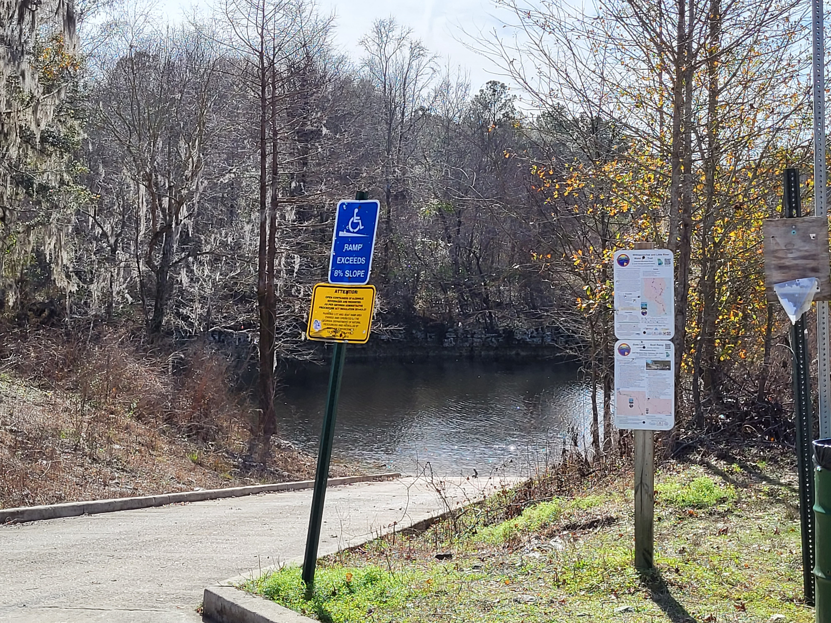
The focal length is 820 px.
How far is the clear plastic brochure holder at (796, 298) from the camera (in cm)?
449.6
